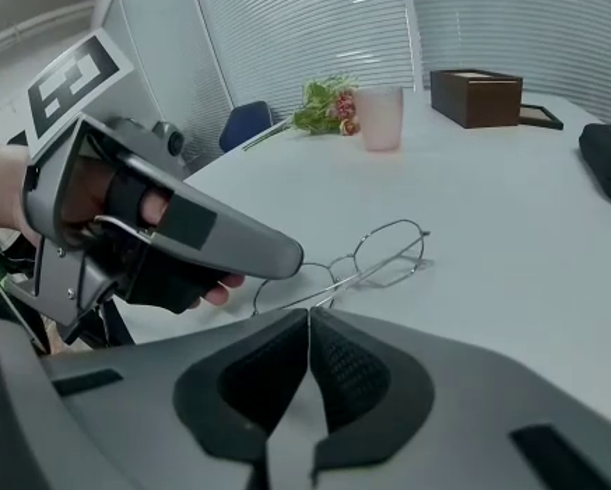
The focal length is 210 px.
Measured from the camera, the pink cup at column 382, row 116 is 26 centimetres away.
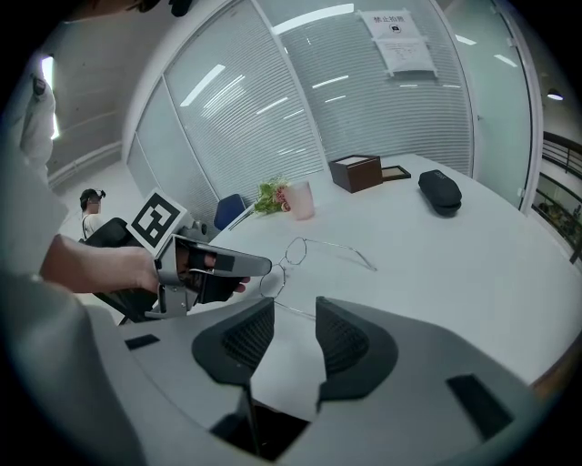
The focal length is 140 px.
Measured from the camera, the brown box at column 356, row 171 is 40 centimetres away.
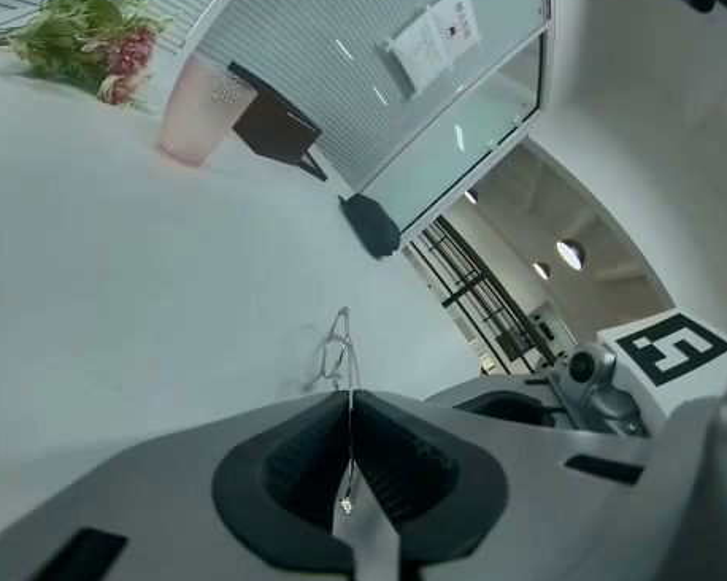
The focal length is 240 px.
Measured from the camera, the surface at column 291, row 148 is 40 centimetres away.
